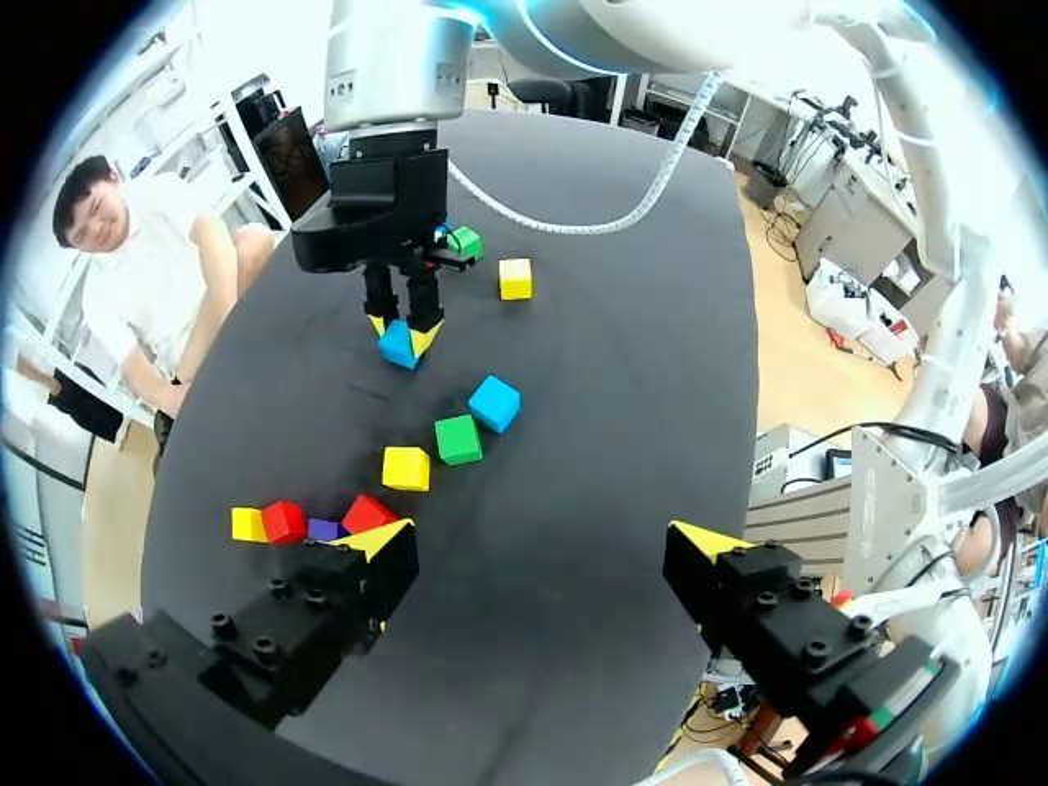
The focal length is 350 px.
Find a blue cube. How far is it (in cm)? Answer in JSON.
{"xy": [496, 402], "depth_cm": 26.7}
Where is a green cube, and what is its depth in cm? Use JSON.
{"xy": [456, 433], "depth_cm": 25.7}
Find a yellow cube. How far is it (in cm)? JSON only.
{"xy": [405, 465], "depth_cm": 24.5}
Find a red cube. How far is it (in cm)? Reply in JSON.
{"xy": [285, 519], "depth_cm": 22.0}
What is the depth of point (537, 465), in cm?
27.9
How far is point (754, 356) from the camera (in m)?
0.329
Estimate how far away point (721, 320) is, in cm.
34.4
